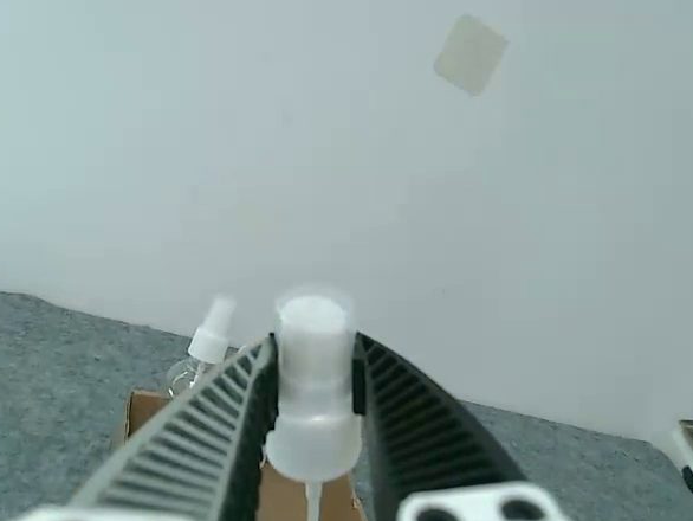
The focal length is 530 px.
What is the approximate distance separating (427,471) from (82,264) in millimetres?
510

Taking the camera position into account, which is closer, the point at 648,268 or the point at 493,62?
the point at 493,62

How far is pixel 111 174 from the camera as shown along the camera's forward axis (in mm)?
492

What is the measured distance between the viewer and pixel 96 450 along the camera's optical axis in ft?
1.269

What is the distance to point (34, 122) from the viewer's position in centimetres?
46.1

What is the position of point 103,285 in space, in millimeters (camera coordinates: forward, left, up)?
(531, 241, -25)

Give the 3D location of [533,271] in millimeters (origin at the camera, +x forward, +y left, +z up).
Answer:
(636, -224, -13)

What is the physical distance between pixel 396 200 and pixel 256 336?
215mm

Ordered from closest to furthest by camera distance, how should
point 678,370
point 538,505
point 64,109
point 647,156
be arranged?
1. point 538,505
2. point 64,109
3. point 647,156
4. point 678,370

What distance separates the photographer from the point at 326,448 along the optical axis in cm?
13.4

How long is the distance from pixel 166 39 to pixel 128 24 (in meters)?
0.031

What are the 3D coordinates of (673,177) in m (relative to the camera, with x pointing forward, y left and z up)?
(0.622, -0.380, 0.097)

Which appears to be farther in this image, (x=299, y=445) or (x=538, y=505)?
(x=299, y=445)

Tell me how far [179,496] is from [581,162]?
0.604 m

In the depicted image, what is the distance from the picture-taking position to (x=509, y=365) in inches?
27.14

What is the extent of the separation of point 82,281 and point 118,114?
168mm

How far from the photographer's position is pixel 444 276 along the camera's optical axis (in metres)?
0.614

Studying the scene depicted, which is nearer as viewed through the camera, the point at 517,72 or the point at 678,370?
the point at 517,72

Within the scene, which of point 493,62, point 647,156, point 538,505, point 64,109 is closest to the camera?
point 538,505

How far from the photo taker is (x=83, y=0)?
17.17 inches

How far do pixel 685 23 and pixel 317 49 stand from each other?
391 mm

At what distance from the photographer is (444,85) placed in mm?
529

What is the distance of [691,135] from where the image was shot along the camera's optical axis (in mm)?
605
